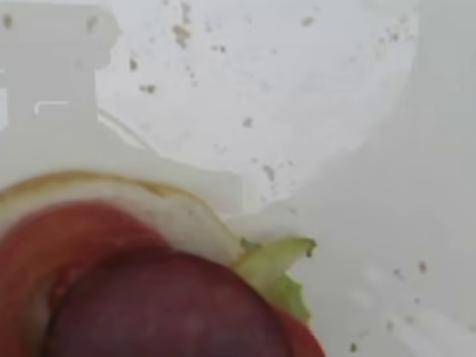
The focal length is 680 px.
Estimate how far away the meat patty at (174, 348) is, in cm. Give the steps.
True size ≈ 5.4 cm
Opposite edges: (45, 346), (290, 351)
Apparent size = √((290 − 45)² + (351 − 346)²) = 245 px
Depth = focal length × true size / apparent size = 680 × 5.4 / 245 = 15.0 cm
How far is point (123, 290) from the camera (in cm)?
14.4
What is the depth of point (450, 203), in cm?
18.9
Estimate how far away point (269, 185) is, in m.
0.18
